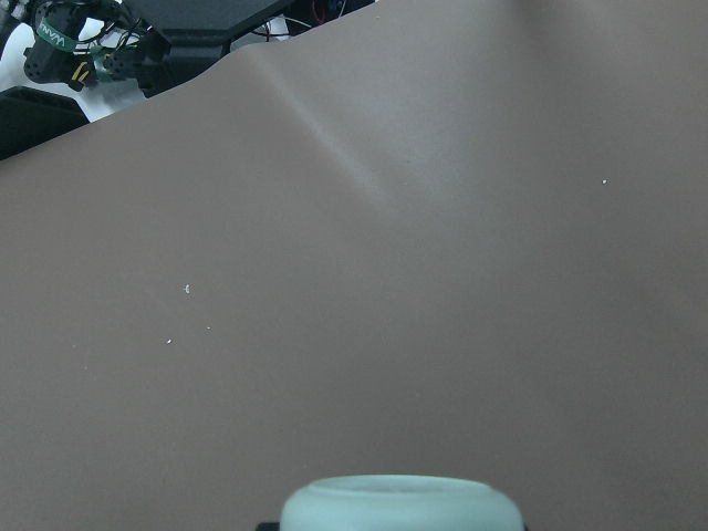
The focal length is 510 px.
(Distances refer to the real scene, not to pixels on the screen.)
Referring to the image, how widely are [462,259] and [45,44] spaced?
49.6cm

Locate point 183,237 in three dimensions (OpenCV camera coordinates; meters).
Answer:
(-0.134, -0.025, 0.404)

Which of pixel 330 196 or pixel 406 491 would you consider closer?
pixel 406 491

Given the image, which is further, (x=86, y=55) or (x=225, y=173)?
(x=86, y=55)

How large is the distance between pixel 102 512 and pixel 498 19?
540 millimetres

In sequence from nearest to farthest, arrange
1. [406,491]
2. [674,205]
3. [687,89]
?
[406,491]
[674,205]
[687,89]

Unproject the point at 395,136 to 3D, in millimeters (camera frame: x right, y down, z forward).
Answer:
(36, -115, 448)

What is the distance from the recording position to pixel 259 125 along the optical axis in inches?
17.98

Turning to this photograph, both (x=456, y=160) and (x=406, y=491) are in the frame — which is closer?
(x=406, y=491)

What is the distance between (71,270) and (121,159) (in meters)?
0.108

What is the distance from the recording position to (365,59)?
0.494 m

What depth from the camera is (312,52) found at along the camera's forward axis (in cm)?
49.9

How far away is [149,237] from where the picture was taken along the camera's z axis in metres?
0.404

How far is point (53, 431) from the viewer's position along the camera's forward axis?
0.335 metres

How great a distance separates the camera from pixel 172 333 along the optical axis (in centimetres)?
36.6

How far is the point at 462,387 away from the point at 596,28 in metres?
0.397

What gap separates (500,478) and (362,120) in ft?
1.013

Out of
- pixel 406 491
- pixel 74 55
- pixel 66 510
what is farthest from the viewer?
pixel 74 55

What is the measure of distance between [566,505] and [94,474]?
292 millimetres

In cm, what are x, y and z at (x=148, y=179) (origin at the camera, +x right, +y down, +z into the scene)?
(-17.2, -7.4, 43.1)

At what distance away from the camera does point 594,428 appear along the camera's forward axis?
0.330 m

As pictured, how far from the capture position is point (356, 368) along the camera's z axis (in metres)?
0.351

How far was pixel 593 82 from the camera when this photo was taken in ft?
1.558
